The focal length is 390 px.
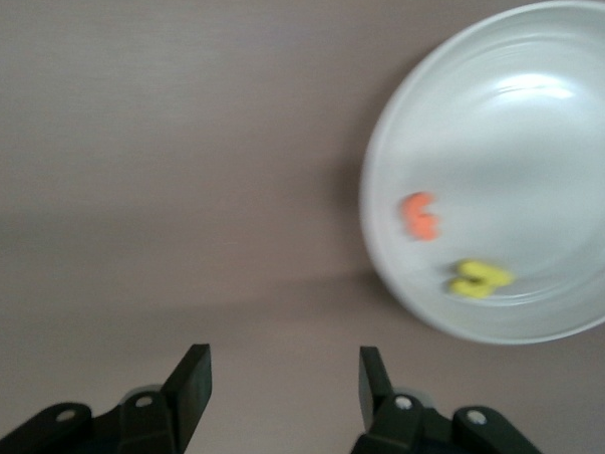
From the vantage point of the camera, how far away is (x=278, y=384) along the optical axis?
0.30m

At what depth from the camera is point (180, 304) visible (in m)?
0.28

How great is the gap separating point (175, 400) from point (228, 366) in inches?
7.23

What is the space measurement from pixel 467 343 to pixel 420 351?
0.03 m

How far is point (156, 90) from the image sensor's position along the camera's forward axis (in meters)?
0.24

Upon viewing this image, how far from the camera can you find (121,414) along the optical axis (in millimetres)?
110

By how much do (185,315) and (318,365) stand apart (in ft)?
0.34

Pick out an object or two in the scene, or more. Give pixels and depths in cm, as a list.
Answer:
- beige plate [531,143]: 23.3 cm
- orange letter [420,215]: 24.5 cm

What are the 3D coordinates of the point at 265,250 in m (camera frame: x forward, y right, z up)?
(0.267, -0.025, -0.016)

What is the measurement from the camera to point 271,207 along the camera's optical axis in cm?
25.8

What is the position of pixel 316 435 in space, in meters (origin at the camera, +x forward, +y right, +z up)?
(0.307, 0.011, -0.165)

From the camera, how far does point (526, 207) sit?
244mm

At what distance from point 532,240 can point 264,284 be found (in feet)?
0.60

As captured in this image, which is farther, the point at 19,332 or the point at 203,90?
the point at 19,332

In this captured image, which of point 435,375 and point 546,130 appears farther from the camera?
point 435,375

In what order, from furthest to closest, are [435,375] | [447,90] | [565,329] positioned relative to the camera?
1. [435,375]
2. [565,329]
3. [447,90]

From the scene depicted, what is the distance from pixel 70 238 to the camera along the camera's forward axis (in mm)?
273

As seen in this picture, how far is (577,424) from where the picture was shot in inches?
11.41
